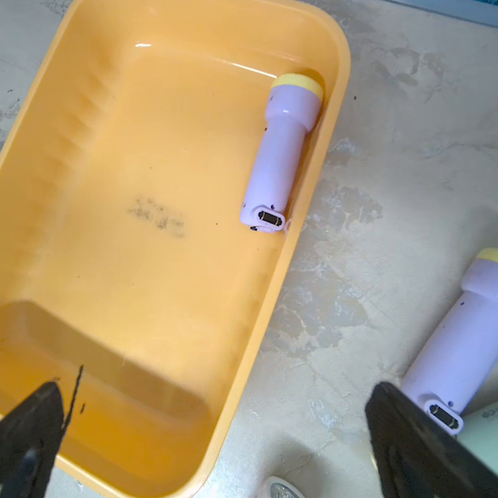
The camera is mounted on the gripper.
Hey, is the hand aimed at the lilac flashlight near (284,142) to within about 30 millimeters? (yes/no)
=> no
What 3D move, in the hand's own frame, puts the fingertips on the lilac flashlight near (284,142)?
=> 54 millimeters to the right, then 27 millimeters up, then 205 millimeters forward
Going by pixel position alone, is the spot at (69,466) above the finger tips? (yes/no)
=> no
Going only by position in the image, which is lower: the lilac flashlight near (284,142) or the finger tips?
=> the finger tips
